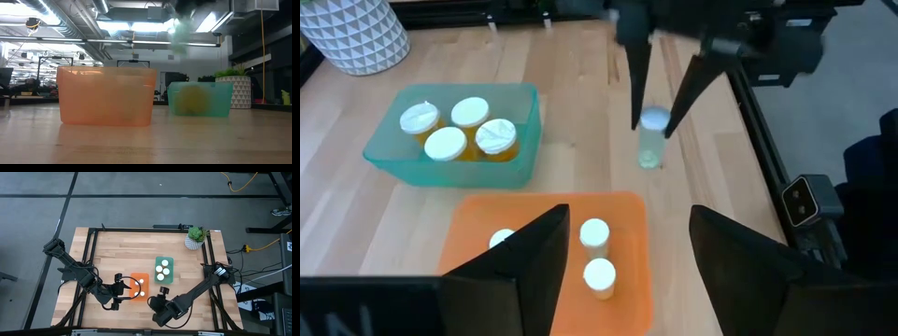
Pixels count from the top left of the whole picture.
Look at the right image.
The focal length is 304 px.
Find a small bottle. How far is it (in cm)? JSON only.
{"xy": [652, 138], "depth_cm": 28.9}
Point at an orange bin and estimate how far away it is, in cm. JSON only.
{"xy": [477, 224], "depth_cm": 32.9}
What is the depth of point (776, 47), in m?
0.20
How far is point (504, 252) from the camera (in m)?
0.07
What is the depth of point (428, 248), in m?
0.34
